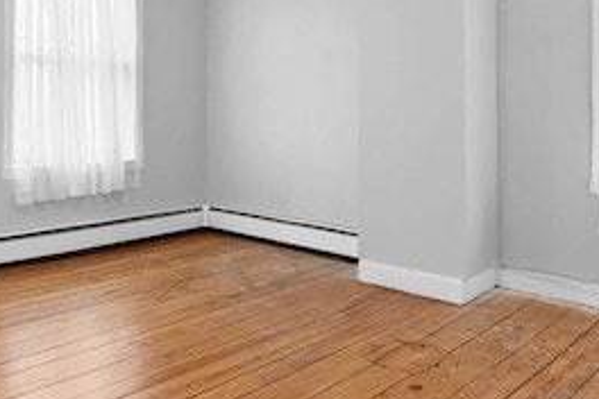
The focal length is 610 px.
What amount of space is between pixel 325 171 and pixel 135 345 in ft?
7.66

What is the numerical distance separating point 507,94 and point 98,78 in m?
2.97

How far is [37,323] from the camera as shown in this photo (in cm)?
311

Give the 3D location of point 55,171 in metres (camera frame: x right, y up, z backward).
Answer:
(-1.83, 0.22, -4.37)

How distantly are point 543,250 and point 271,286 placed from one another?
161 centimetres

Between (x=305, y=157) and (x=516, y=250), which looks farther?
(x=305, y=157)

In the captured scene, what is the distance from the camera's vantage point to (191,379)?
2.53 m

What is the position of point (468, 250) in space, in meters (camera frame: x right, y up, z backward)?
(0.93, -0.26, -3.60)

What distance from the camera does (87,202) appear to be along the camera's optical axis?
4686mm

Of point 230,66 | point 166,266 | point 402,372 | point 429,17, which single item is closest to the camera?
point 402,372

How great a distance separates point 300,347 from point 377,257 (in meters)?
1.18

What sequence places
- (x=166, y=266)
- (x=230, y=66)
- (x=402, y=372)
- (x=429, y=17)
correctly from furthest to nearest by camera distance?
1. (x=230, y=66)
2. (x=166, y=266)
3. (x=429, y=17)
4. (x=402, y=372)

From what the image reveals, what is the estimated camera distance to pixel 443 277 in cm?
364

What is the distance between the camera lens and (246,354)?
281 cm

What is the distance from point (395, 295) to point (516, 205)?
91 cm

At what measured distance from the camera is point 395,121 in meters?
3.76

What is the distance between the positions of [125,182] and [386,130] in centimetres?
228

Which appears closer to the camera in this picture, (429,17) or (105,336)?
(105,336)

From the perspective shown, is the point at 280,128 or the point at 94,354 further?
the point at 280,128

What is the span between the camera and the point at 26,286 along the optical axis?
3.73 meters

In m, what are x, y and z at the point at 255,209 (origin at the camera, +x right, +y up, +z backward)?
(-0.41, -0.06, -5.29)

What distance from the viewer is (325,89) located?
4.71 meters

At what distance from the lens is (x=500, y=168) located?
3844 mm
